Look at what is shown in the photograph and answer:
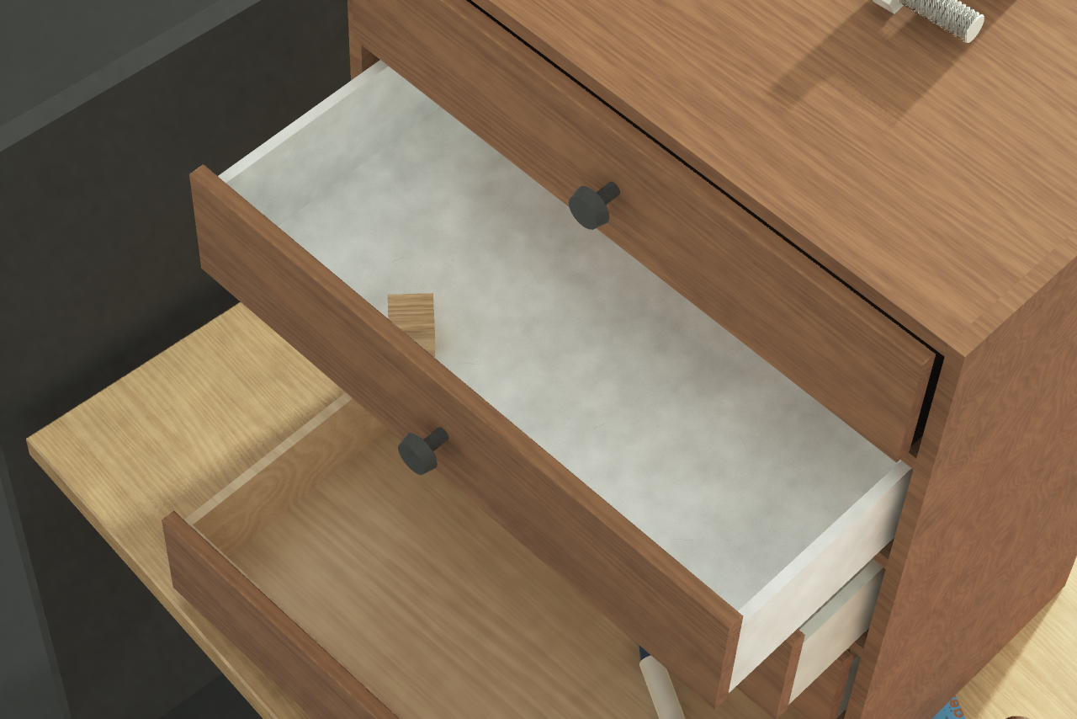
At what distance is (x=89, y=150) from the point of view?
193.2cm

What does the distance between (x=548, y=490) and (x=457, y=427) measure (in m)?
0.079

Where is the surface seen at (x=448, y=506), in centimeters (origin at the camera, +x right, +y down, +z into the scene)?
(-7.2, 11.7, 203.0)

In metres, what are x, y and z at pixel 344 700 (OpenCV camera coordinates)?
(-0.140, 0.246, 1.837)

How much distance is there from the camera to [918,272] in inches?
56.93

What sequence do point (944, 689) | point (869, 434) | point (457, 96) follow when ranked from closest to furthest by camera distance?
point (869, 434)
point (457, 96)
point (944, 689)

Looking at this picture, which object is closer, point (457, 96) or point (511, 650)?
point (457, 96)

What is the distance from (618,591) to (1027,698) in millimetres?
552

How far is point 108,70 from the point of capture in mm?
1910

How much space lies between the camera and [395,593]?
198.2 centimetres

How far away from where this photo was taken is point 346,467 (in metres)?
2.048

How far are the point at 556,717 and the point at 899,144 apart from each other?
0.614 metres

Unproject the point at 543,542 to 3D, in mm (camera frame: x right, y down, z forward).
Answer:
(3, 114, 1578)

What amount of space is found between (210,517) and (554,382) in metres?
0.380

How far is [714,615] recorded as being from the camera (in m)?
1.464

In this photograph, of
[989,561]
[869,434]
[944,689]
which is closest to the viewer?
[869,434]

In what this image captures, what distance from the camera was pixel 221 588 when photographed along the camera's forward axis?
1891mm

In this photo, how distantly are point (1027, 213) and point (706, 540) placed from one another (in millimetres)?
299

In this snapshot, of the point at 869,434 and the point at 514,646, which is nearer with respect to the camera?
the point at 869,434

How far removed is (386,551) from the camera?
200.4 centimetres

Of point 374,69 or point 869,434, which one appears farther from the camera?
point 374,69

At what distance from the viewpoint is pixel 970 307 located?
1433 millimetres

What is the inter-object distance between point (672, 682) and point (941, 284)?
1.947 feet
